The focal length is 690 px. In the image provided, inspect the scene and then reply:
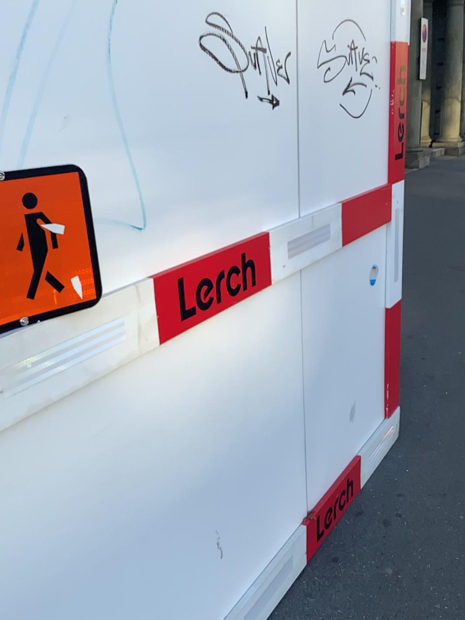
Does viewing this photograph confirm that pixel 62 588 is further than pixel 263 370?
No

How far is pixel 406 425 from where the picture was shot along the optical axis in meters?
3.11

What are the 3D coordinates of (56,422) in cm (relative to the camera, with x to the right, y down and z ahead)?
(-31, 20, 125)

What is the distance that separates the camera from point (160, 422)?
1535 mm

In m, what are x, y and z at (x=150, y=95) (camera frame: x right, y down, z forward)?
(-0.16, -0.42, 1.37)

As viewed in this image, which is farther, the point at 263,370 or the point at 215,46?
the point at 263,370

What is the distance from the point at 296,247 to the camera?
202cm

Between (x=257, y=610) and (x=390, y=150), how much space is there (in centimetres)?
166

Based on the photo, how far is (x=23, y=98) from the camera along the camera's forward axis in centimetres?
111

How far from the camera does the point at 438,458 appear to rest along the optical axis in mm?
2821

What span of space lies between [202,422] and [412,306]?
325 centimetres

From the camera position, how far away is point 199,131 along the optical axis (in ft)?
5.05

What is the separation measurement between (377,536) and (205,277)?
4.16 feet

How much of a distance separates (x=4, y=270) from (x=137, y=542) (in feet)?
2.34

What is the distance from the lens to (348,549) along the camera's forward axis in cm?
229

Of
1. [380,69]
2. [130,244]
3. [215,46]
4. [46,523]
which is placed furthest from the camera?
[380,69]

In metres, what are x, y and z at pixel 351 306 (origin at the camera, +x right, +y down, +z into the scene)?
(0.42, -0.01, 2.43)

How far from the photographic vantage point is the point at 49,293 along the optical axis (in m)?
1.16

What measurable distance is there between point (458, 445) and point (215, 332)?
1660 mm

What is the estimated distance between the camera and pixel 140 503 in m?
1.50

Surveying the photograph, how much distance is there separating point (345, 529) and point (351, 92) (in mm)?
1478

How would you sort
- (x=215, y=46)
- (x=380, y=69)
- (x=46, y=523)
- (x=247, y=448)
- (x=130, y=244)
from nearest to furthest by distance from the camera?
1. (x=46, y=523)
2. (x=130, y=244)
3. (x=215, y=46)
4. (x=247, y=448)
5. (x=380, y=69)
